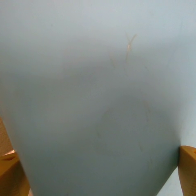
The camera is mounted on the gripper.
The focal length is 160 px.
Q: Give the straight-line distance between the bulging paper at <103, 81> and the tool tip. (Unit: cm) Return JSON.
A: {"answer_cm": 4.6}
